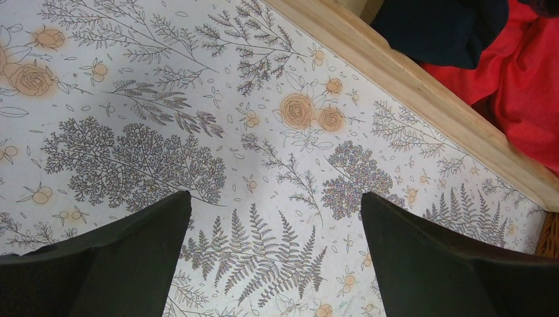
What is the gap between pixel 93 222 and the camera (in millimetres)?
245

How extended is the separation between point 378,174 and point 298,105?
4.93 inches

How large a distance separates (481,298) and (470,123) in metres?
0.319

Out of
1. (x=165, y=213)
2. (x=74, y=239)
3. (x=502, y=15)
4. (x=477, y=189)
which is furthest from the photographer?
(x=477, y=189)

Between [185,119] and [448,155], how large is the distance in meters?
0.329

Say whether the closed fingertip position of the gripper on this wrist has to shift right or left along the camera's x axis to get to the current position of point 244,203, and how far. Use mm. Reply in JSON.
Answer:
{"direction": "left", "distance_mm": 34}

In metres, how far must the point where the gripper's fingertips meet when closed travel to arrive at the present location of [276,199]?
0.149

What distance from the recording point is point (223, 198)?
0.280m

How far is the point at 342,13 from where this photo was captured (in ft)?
0.890

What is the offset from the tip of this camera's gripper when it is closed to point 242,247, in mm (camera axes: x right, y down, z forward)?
(-36, 67, 135)

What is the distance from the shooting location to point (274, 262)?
0.293 metres

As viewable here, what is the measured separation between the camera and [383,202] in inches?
4.80

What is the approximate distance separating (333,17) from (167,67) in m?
0.167

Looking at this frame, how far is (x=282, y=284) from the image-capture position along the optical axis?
29.4 cm

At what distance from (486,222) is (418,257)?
15.27 inches

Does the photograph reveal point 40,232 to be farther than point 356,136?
No

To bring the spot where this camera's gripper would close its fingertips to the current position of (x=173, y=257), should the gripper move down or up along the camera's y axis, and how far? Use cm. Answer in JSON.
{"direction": "down", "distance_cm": 2.4}

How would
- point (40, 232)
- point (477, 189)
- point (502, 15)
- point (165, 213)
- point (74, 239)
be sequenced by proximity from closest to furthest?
point (74, 239) → point (165, 213) → point (40, 232) → point (502, 15) → point (477, 189)

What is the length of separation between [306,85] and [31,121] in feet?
0.834

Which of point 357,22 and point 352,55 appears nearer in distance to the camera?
point 357,22

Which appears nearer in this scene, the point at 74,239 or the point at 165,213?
the point at 74,239

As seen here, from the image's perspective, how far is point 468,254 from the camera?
2.74 inches

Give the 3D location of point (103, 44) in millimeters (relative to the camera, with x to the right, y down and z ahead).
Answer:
(-160, -105, 254)

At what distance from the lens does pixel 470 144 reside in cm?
35.8

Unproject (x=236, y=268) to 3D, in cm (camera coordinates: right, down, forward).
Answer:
(-4.3, 10.7, 28.1)

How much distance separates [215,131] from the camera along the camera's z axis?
0.281 meters

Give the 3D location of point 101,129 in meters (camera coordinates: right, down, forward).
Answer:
(-0.159, -0.028, 0.250)
